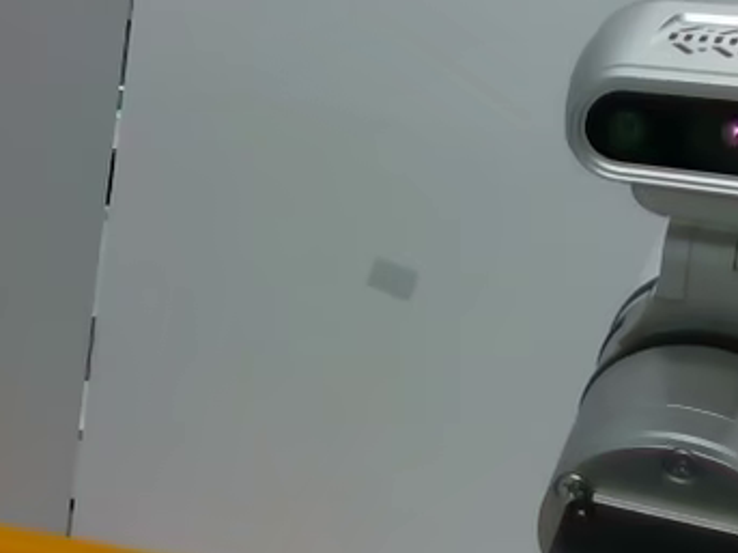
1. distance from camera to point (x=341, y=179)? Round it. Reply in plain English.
The camera's distance to point (x=341, y=179) comes out to 83 centimetres.
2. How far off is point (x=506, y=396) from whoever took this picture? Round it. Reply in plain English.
The distance from the camera to point (x=506, y=396) is 83 centimetres.
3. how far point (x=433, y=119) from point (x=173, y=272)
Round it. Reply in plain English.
From point (x=433, y=119) to point (x=173, y=272) it is 20 centimetres.
